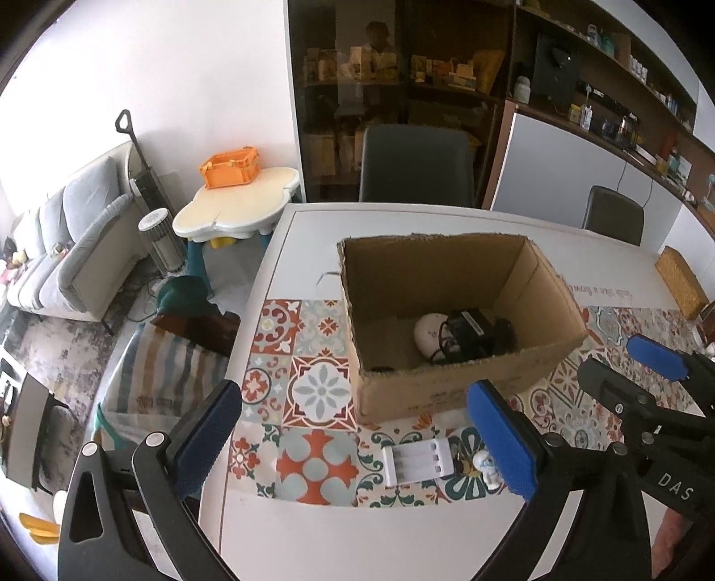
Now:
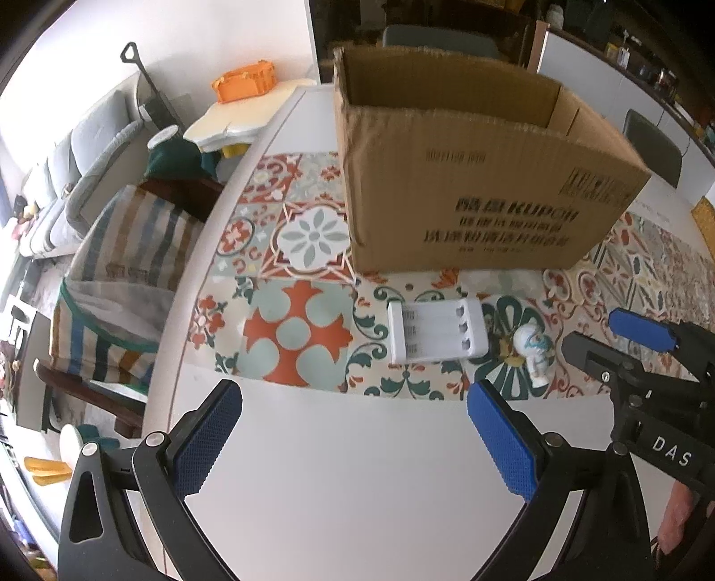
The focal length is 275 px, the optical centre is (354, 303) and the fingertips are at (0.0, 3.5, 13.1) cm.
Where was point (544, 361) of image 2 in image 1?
[495, 473]
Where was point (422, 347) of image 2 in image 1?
[408, 473]
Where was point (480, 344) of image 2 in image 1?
[447, 468]
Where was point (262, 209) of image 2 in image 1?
[275, 361]
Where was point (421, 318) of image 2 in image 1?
[406, 455]
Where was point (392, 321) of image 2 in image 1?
[386, 458]
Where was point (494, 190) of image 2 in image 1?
[457, 386]
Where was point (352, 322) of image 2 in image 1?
[357, 460]
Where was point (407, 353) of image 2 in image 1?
[397, 479]
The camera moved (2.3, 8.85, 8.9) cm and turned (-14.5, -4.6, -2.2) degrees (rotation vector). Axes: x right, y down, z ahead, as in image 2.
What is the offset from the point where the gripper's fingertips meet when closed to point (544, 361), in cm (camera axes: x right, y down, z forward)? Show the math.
Same point in image 1: (495, 473)
Lens distortion: too large to triangulate
Depth ≈ 17.5 cm
Right of the camera ≈ 14.9 cm
Down from the camera ≈ 4.5 cm
From the fingertips = (right, down, depth) - fingertips = (14.9, 4.5, 17.5) - (0.0, 3.5, 13.1) = (14.9, 1.0, 4.4) cm
Between the fingers? no
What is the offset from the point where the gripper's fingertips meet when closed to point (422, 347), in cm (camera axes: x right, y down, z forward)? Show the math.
Same point in image 1: (408, 473)
Lens distortion: too large to triangulate
Depth ≈ 20.2 cm
Right of the camera ≈ 5.2 cm
Down from the camera ≈ 3.3 cm
From the fingertips = (right, down, depth) - fingertips = (5.2, 3.3, 20.2) - (0.0, 3.5, 13.1) = (5.2, -0.2, 7.1) cm
Between the fingers? no
